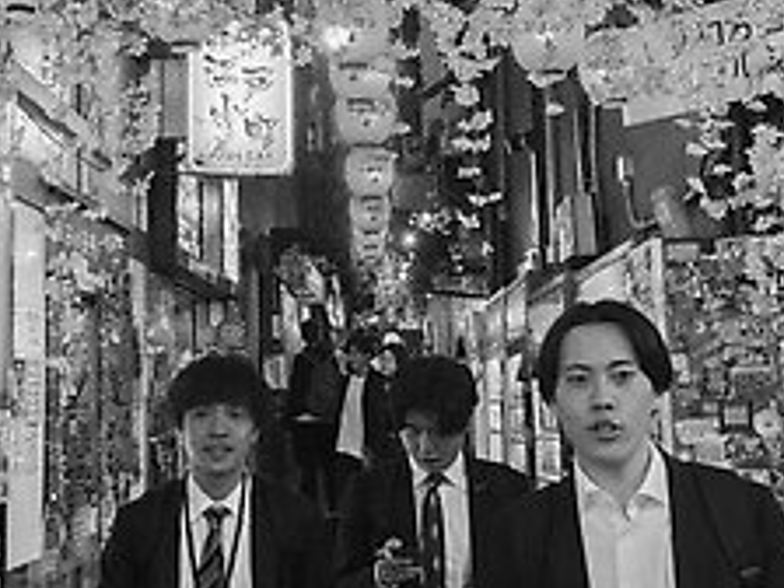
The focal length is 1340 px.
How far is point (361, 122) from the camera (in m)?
5.879
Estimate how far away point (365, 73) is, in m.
5.590
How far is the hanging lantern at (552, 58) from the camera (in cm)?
454.7
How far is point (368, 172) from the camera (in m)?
6.113
